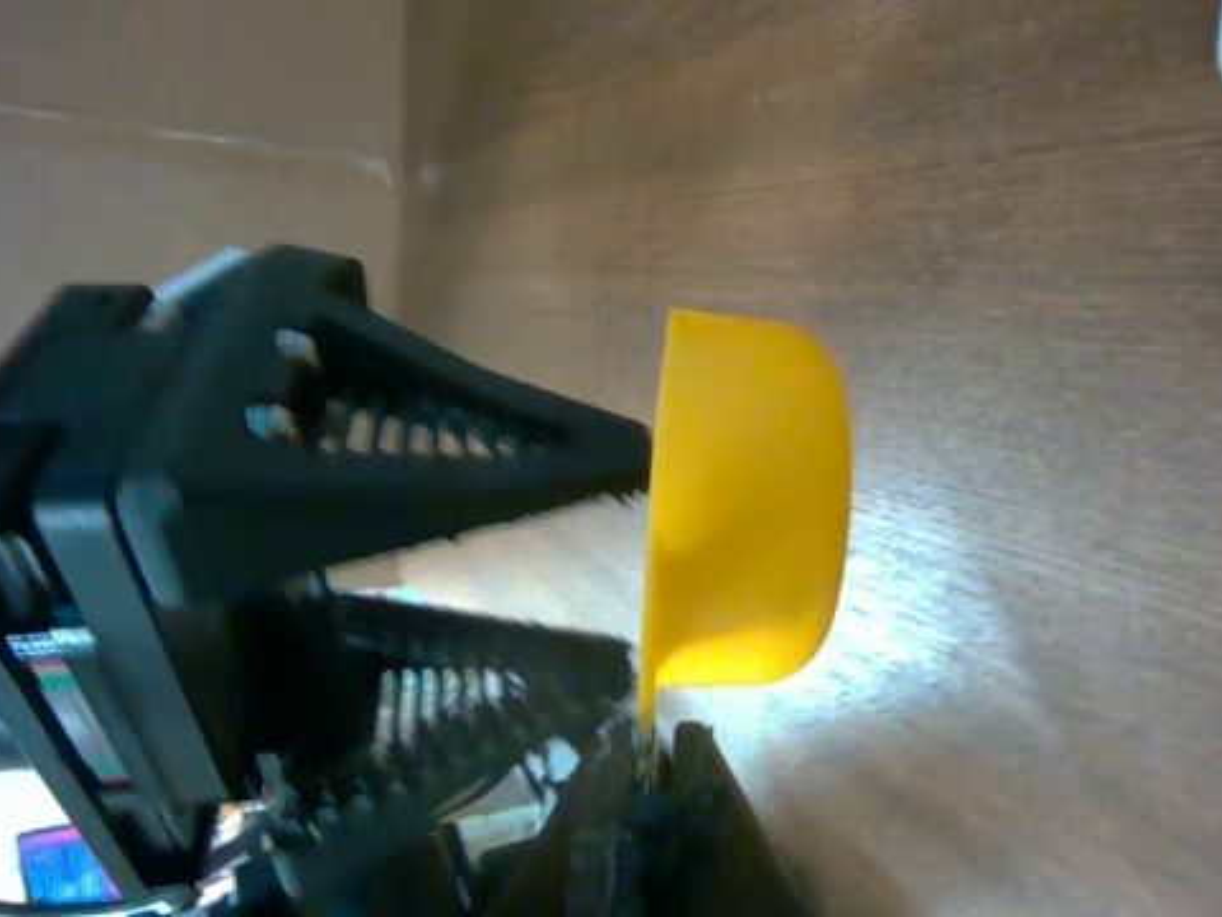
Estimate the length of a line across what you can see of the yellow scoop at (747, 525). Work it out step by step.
Actual size ~ 2.4 cm
Edge pixels: (651, 521), (846, 531)
Size in pixels = sqrt((846 - 651)**2 + (531 - 521)**2) = 195 px
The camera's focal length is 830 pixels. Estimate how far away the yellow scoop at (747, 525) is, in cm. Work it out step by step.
Depth = focal length * actual size / size in pixels = 830 * 2.4 / 195 = 10.2 cm
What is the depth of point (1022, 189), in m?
0.213
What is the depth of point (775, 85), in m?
0.297
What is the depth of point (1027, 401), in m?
0.213
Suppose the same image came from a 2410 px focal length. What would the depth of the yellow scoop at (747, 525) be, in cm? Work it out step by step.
Depth = focal length * actual size / size in pixels = 2410 * 2.4 / 195 = 29.7 cm
